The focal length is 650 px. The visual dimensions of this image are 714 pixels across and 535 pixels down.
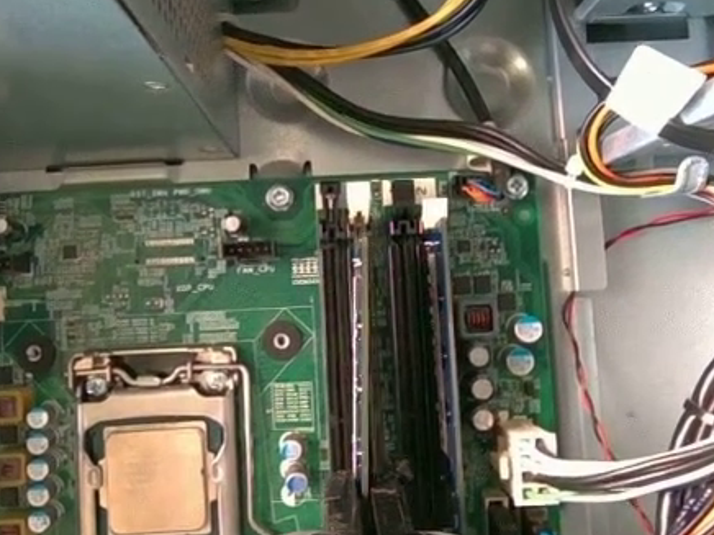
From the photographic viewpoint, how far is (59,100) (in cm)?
13.7

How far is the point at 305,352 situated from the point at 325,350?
1.5 centimetres

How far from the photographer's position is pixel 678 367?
21.6 centimetres

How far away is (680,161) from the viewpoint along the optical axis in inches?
7.14

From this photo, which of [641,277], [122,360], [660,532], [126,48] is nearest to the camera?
[126,48]

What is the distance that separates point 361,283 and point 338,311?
1.1 cm

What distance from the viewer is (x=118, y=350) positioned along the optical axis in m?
0.19

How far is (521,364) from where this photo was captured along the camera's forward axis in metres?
0.19

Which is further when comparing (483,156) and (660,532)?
(483,156)

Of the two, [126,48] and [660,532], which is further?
[660,532]

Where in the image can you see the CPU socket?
(153, 468)

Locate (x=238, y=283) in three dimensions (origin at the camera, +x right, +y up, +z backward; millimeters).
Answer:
(-36, -5, -197)

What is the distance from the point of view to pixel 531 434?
177 mm

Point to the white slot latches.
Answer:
(428, 190)

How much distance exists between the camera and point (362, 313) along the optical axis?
179 mm

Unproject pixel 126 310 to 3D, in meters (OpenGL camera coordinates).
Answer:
(-0.070, -0.013, -0.196)

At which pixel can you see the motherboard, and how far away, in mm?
[190, 247], 197 mm

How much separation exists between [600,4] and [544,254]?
0.08m

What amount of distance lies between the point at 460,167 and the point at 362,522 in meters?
0.12

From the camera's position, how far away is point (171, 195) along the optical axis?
19.8 cm
